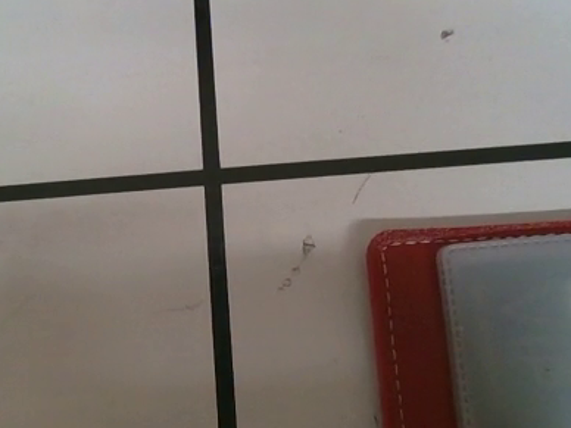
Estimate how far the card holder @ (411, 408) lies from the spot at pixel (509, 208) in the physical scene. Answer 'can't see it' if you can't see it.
50mm.
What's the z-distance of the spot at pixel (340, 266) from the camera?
129mm.
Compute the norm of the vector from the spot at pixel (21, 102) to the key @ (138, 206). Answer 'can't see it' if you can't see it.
can't see it
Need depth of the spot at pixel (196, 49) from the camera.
142mm.
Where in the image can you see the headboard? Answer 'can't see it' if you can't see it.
can't see it
